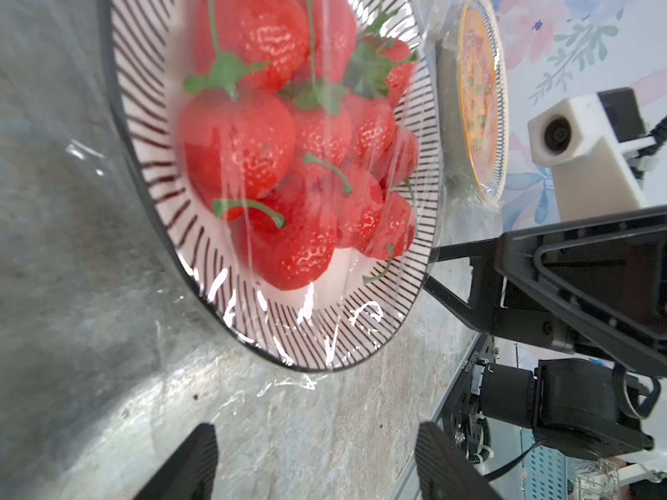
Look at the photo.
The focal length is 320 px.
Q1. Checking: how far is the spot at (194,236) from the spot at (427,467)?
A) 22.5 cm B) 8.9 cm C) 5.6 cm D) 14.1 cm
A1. B) 8.9 cm

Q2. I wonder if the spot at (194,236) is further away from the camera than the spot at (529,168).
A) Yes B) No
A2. B) No

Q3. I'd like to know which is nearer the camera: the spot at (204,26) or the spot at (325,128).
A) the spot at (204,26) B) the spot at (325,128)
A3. A) the spot at (204,26)

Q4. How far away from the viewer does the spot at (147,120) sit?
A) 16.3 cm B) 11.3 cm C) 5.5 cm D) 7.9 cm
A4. D) 7.9 cm

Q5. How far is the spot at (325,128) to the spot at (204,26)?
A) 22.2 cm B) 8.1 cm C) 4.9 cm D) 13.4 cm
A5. C) 4.9 cm

